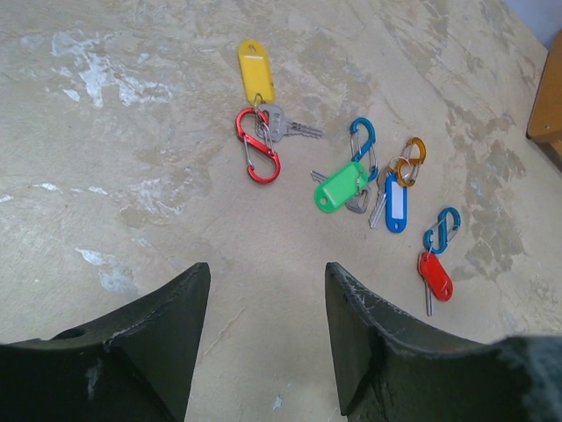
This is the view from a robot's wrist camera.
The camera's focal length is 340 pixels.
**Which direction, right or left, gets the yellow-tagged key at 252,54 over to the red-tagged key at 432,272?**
right

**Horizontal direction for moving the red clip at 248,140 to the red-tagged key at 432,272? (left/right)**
right

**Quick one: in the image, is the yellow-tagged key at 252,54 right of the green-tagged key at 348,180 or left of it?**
left

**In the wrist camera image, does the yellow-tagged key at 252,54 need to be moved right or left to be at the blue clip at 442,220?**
right

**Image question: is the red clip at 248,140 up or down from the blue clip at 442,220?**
up

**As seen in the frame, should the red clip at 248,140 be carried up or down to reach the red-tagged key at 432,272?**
down

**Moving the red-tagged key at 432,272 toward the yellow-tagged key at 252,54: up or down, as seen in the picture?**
up

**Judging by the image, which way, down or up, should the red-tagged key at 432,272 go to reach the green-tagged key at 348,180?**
up

